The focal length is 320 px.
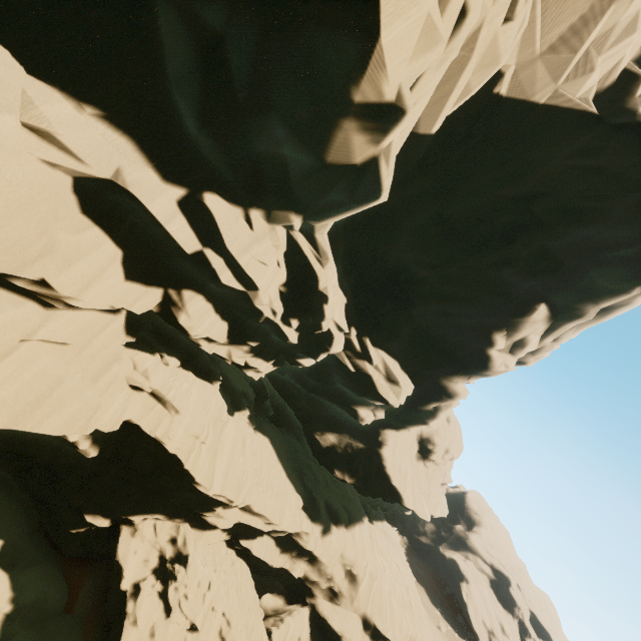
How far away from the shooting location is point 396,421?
92.9 ft

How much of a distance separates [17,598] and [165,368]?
10.0 m

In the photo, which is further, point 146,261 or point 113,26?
point 146,261

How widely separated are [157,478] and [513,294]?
22.1 meters

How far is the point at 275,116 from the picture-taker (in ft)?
21.9

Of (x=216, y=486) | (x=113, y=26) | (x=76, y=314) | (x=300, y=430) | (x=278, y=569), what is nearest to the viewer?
(x=113, y=26)

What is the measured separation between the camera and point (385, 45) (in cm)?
471

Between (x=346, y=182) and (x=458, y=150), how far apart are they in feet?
31.1

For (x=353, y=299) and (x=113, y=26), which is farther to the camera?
(x=353, y=299)

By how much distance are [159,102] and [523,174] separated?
17.3 meters

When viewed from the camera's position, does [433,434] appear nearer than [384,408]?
No

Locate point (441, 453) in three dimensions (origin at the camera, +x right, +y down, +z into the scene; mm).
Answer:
(11632, 12791, 30891)

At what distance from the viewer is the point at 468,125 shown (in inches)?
546

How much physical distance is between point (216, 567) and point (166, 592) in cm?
337

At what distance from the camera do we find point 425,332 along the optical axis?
23000mm

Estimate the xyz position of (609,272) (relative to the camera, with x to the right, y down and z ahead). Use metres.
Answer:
(17.55, -2.89, 19.47)

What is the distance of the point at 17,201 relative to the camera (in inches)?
220

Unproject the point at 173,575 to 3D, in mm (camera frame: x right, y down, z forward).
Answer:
(-6306, 10954, 13773)

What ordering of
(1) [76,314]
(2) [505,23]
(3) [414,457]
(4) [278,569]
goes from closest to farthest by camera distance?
1. (1) [76,314]
2. (2) [505,23]
3. (4) [278,569]
4. (3) [414,457]

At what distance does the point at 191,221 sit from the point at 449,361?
779 inches

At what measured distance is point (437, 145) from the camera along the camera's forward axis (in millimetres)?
14461

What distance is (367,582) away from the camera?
24406mm

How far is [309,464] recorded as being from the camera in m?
29.3
